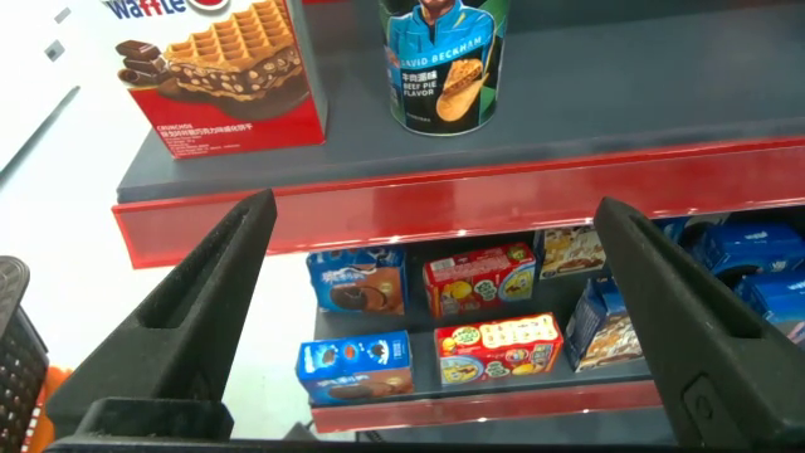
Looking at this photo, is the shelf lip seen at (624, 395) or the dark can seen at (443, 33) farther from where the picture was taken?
The shelf lip is farther.
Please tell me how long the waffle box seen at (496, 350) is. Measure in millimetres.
close to 145 millimetres
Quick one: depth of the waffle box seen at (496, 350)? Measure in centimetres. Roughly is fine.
I'd say 48 centimetres.
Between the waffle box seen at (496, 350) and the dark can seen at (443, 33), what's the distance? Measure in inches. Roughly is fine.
Looks like 15 inches.
